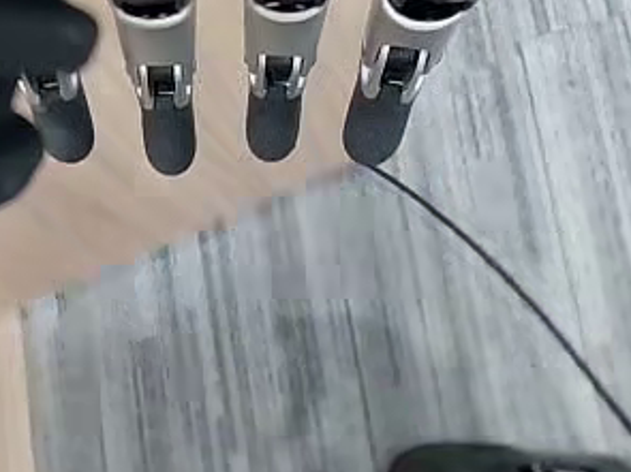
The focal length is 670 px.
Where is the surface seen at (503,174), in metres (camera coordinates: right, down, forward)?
(0.155, -0.051, 0.658)

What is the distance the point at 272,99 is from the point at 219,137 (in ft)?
0.939

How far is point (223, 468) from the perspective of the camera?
0.623 m

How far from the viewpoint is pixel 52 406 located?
0.643 m

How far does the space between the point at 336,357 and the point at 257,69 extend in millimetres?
493

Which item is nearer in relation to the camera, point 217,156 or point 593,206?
point 217,156

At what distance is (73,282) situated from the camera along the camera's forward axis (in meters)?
0.664

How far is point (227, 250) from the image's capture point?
66.1 cm

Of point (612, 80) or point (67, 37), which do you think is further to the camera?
point (612, 80)

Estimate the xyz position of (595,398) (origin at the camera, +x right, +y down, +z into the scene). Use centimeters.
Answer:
(21.9, 13.4, 61.8)

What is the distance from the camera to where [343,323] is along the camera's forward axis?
642mm

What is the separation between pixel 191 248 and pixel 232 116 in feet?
0.824

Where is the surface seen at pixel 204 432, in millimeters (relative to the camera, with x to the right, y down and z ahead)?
(-103, 188, 630)

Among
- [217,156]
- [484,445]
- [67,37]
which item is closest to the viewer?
[67,37]

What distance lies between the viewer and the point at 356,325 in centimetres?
64.1

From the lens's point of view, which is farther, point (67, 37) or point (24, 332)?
point (24, 332)

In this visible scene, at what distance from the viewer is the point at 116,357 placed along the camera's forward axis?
0.649m

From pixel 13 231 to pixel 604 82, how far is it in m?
0.507

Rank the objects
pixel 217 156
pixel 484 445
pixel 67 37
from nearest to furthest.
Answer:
pixel 67 37 < pixel 217 156 < pixel 484 445

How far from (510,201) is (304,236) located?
17.3 centimetres

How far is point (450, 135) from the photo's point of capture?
66.6 centimetres

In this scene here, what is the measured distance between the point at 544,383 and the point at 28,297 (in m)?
0.463

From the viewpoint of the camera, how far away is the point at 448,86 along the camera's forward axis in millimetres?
672
